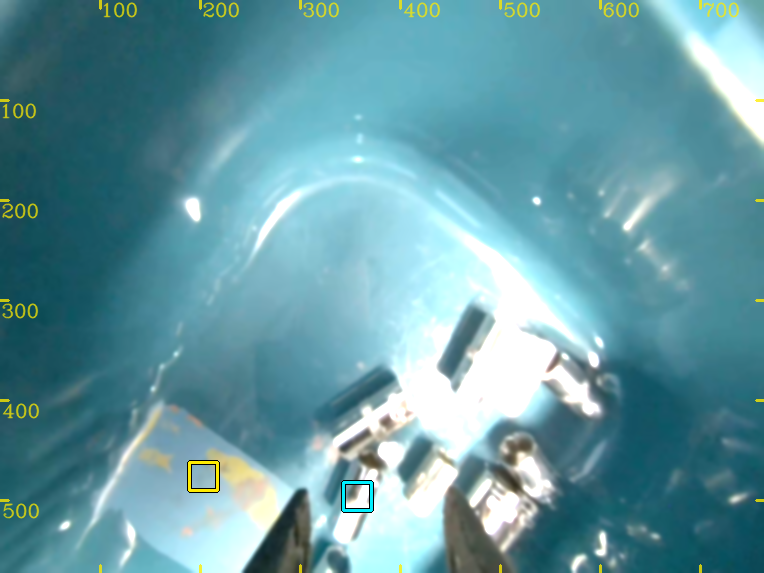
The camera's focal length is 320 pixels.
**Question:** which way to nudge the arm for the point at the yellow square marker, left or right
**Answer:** left

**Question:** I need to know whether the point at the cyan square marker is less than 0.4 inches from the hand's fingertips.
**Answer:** no

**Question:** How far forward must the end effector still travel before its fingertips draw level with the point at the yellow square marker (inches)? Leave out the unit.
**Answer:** 0.3

